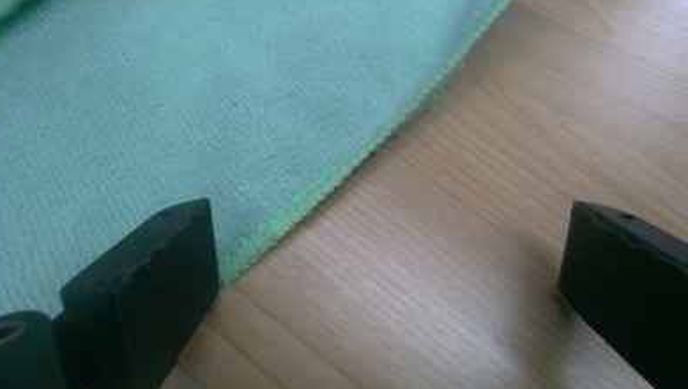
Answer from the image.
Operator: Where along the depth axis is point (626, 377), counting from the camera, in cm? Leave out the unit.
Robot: 8.7
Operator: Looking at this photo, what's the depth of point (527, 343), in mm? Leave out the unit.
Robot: 91
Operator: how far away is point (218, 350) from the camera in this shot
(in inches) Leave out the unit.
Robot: 3.6
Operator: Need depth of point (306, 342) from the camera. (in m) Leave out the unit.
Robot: 0.092
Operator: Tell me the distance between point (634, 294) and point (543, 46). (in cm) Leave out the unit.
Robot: 10.3
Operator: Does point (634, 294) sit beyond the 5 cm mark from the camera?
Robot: Yes.
